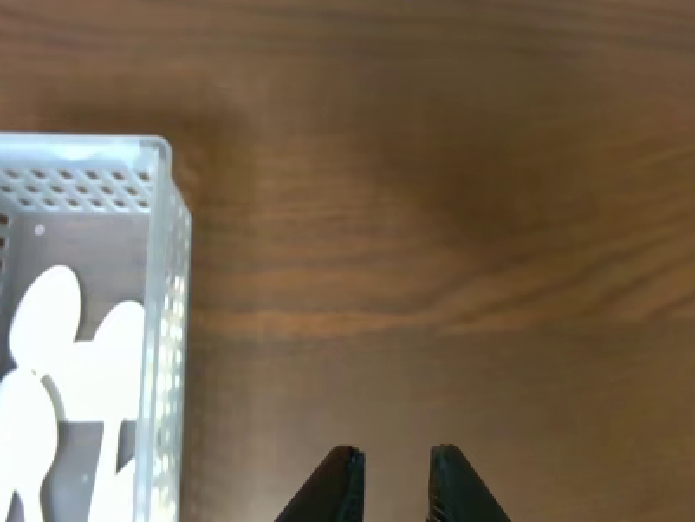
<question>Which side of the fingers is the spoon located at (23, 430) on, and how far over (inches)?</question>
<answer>Estimate: 8.2 inches left.</answer>
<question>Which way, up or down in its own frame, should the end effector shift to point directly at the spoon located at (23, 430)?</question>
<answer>Go down.</answer>
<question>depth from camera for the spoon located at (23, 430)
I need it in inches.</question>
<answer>Looks like 12.2 inches.</answer>
